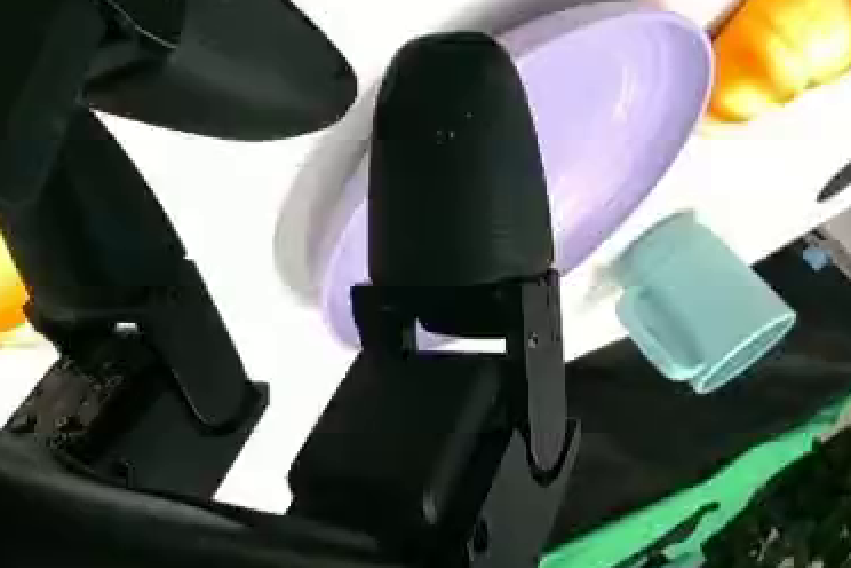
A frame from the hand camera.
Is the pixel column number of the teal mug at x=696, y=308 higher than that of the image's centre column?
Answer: Yes.
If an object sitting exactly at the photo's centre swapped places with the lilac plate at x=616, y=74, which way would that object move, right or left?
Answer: Right.
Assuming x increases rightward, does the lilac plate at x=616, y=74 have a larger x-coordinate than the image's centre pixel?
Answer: Yes.
